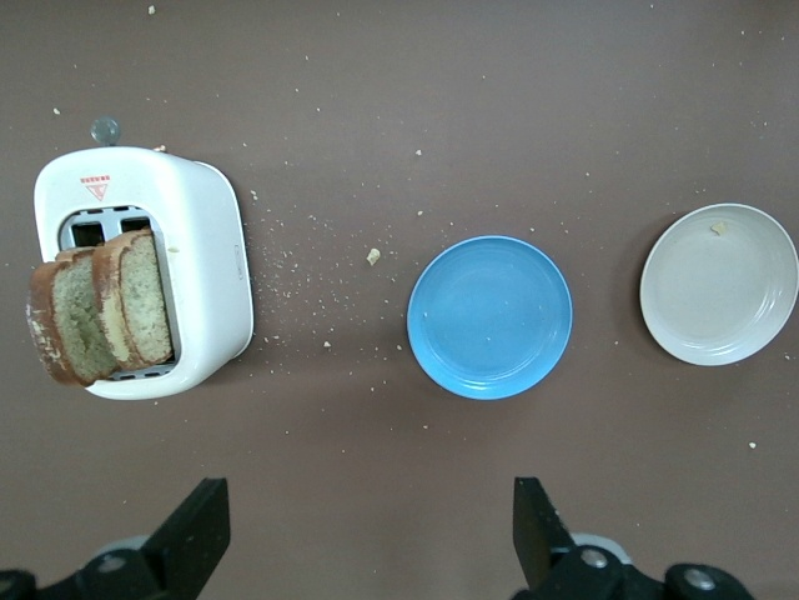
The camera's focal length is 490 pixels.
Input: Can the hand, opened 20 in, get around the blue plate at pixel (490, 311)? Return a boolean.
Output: True
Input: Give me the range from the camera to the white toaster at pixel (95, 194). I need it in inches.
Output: About 16 in
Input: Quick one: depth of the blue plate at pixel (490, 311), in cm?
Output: About 59 cm
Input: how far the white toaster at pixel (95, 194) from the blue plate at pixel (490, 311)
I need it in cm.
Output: About 42 cm
